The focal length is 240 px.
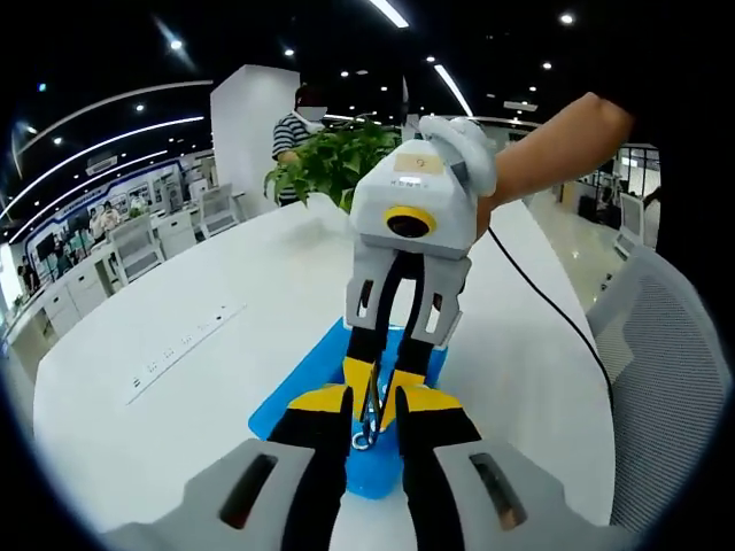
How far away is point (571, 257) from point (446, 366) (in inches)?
122.65

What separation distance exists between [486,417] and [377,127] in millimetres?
691

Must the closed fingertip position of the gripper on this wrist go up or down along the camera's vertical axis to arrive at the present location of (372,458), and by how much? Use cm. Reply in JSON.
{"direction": "down", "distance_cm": 9.3}

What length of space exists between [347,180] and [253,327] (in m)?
0.420

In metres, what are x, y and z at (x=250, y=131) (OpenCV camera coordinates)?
(-1.618, -1.931, 2.499)

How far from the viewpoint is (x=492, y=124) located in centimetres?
459.3

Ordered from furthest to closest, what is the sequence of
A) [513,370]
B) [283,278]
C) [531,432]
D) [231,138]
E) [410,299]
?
[231,138] > [283,278] > [410,299] > [513,370] > [531,432]

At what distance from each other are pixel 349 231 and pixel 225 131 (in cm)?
336.0

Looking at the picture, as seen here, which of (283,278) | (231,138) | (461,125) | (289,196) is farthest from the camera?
(231,138)

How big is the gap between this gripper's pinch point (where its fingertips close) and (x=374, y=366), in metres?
0.039

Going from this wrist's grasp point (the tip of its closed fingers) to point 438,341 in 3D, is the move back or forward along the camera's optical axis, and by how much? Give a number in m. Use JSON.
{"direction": "forward", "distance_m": 0.033}

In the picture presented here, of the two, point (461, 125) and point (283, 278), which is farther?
point (283, 278)

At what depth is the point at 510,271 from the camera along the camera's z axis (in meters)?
0.438

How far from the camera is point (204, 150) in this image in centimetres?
374.0

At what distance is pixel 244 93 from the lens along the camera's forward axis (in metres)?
2.262

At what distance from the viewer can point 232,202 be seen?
234.8 cm

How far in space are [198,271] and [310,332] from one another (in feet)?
1.521

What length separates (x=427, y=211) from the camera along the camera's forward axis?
11.1cm

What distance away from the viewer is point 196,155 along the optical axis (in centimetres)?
364.8

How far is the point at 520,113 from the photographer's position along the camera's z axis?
3928mm

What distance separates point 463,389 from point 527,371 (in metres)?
0.087

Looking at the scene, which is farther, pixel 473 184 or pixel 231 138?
pixel 231 138

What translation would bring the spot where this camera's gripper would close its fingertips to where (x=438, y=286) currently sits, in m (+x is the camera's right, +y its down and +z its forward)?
(0.040, -0.052, 0.042)

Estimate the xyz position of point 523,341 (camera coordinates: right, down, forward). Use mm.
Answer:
(201, 86, 273)

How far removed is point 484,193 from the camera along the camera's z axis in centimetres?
12.3

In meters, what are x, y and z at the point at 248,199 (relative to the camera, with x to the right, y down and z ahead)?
(-1.584, -0.992, 2.694)

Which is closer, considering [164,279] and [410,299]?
[410,299]
